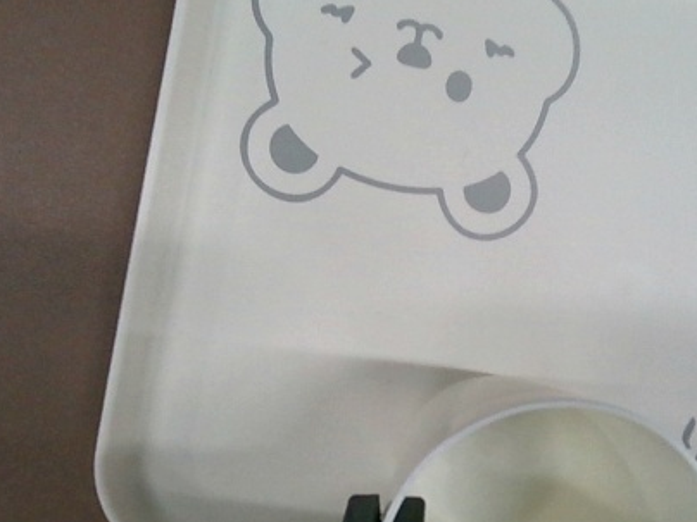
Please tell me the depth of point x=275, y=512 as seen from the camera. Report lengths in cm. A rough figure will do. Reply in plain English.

Point x=275, y=512 is at a depth of 21 cm.

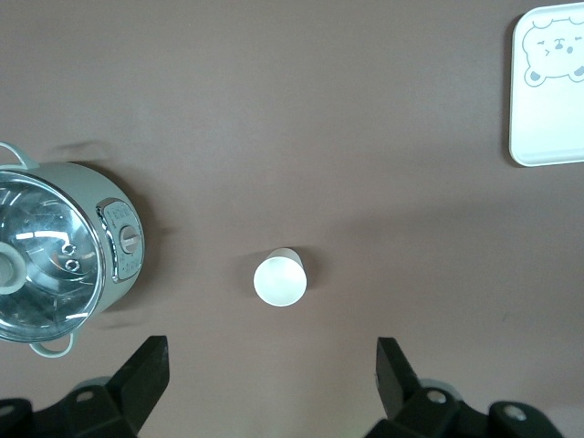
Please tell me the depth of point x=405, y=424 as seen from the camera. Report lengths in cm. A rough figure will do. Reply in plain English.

Point x=405, y=424 is at a depth of 9 cm.

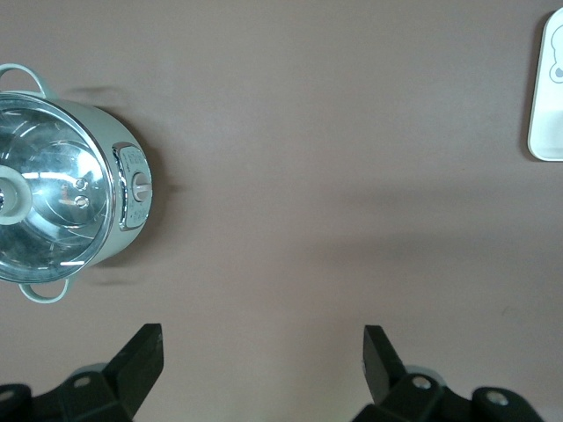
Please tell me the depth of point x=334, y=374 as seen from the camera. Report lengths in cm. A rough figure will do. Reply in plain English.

Point x=334, y=374 is at a depth of 61 cm.

